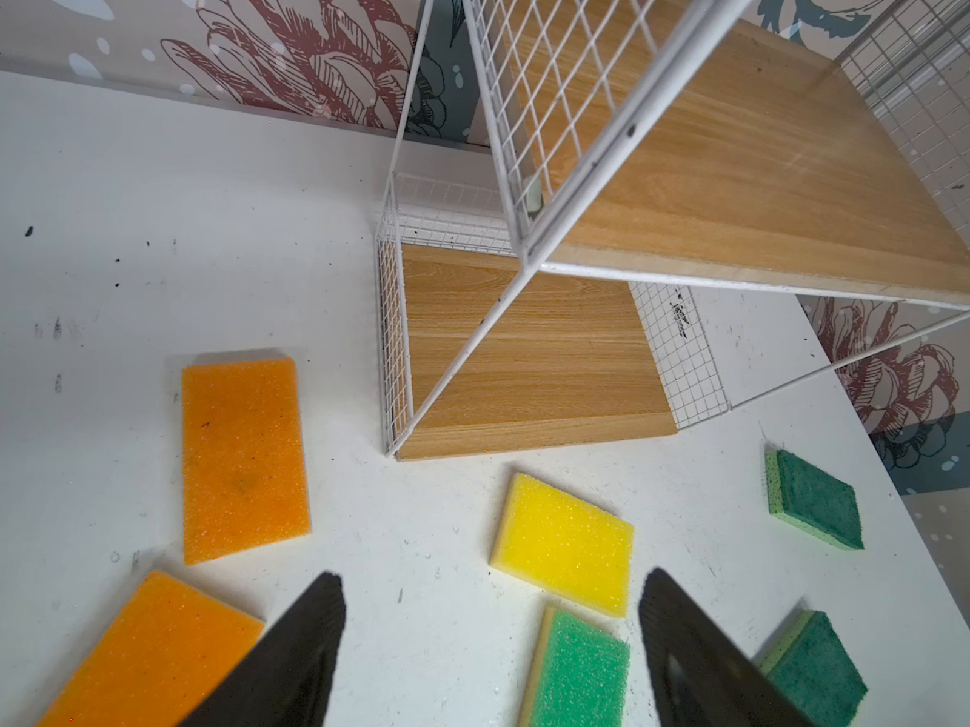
- For the longest reach from an image edge to the orange foam sponge located at (x=244, y=471), should the arm enter from the right or left edge?
[a] right
[b] left
- a
- If you sort the yellow foam sponge located at (x=562, y=546) and the orange foam sponge located at (x=244, y=471) by negative x ascending, which is at index 0, the orange foam sponge located at (x=244, y=471) or the yellow foam sponge located at (x=562, y=546)?
[a] the yellow foam sponge
[b] the orange foam sponge
- a
